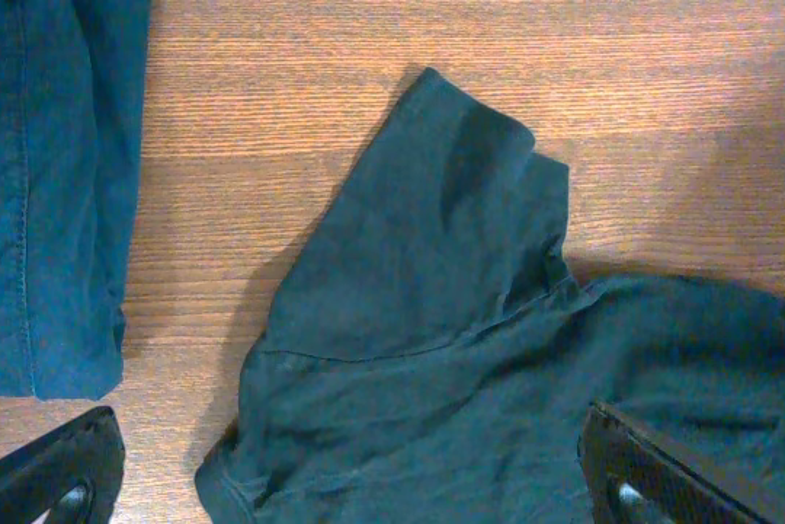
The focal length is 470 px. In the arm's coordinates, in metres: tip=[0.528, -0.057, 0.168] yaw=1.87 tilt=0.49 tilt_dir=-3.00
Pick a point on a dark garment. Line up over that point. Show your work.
Dark garment: pixel (438, 351)
Spot straight below the gripper: (328, 331)
Offset right in the picture ≈ 0.063 m
Offset up in the picture ≈ -0.011 m
Picture right, in the arm's axes = (cos(yaw), sin(yaw)) = (cos(1.87), sin(1.87)) = (-0.295, 0.956)
Picture up, in the arm's axes = (-sin(yaw), cos(yaw)) = (-0.956, -0.295)
Move = offset right × picture right + offset up × picture up = 0.063 × (-0.295, 0.956) + (-0.011) × (-0.956, -0.295) = (-0.008, 0.063) m
New position = tip + move = (0.528, -0.057) + (-0.008, 0.063) = (0.520, 0.006) m
Distance to move = √((-0.008)² + 0.063²) = 0.064 m
Lined up to begin with (within 0.02 m)? 0.064 ≥ 0.02, so no
